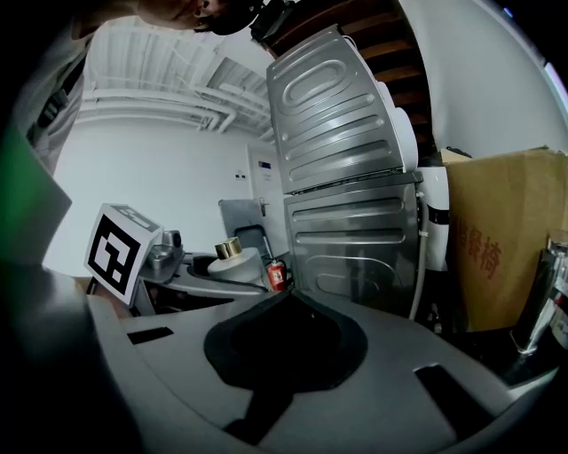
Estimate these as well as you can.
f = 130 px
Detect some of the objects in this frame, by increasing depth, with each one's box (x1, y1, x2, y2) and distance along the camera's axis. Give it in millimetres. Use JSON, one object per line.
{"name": "white bottle with gold cap", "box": [208, 238, 264, 286], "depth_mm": 130}
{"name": "silver metal appliance", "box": [267, 27, 422, 317], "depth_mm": 388}
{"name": "red fire extinguisher", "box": [267, 260, 287, 291], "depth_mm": 922}

